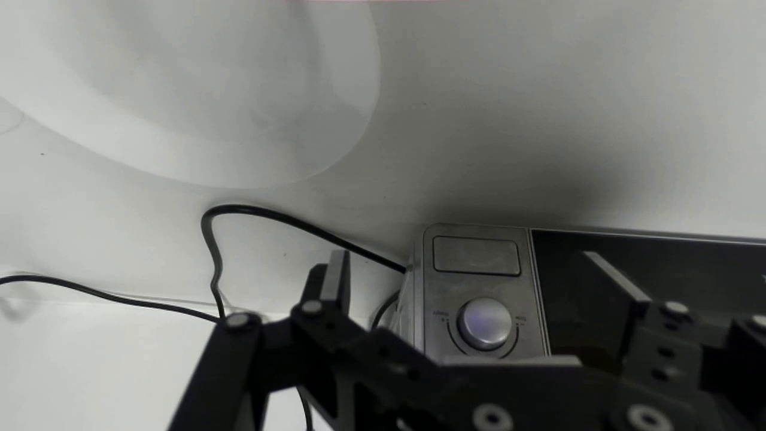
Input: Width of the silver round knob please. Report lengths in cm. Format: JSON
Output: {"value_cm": 3}
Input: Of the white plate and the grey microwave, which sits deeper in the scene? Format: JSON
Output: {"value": "grey microwave"}
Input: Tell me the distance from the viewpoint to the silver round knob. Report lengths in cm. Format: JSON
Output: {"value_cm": 25}
